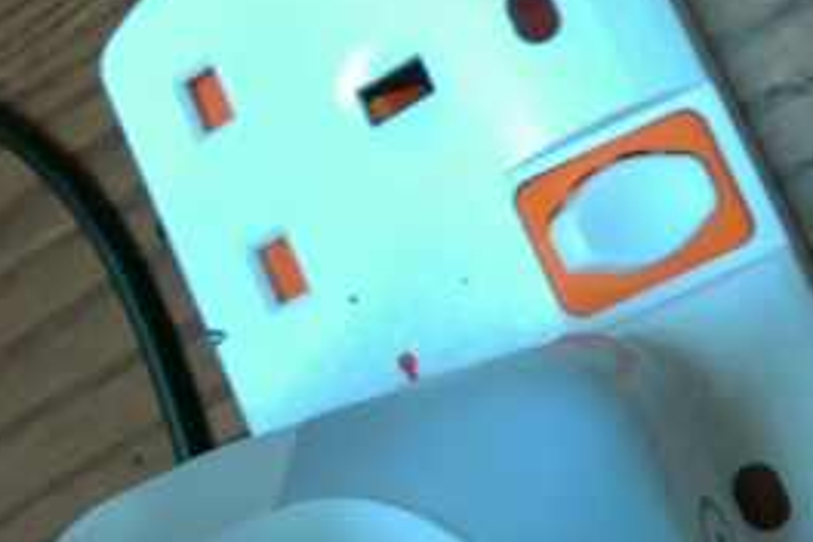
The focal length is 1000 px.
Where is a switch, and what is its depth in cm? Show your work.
Pixel: (635, 210)
Edges: (557, 251), (709, 175)
Apparent span = √((709 - 557)² + (251 - 175)²) = 170 px
True span ≈ 1.7 cm
Distance from the camera = focal length · true span / apparent span = 1000 · 1.7 / 170 = 10.0 cm
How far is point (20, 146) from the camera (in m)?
0.16
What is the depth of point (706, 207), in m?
0.10
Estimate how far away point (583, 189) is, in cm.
10.4
